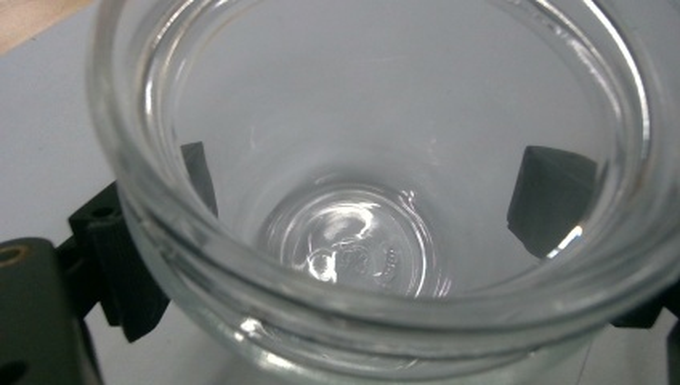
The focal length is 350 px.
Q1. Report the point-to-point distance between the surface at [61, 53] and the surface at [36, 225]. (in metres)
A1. I'd say 0.106 m.

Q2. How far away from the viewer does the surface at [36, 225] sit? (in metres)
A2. Approximately 0.144 m.

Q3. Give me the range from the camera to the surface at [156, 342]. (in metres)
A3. It's roughly 0.123 m from the lens.

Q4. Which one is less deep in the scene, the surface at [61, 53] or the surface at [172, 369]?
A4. The surface at [172, 369] is nearer.

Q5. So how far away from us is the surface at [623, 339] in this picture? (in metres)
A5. The camera is 0.125 m from the surface at [623, 339].

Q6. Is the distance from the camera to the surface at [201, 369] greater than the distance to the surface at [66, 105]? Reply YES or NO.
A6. NO.

